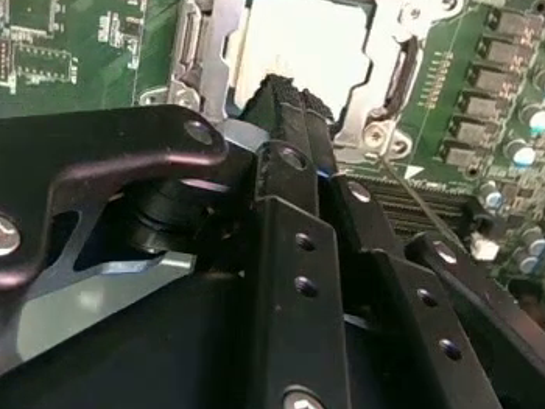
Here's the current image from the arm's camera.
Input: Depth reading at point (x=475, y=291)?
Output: 11.3 cm
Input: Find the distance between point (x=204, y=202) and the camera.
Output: 11.0 cm
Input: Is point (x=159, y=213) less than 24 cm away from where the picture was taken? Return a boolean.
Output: True
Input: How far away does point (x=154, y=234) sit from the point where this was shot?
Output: 10.8 cm
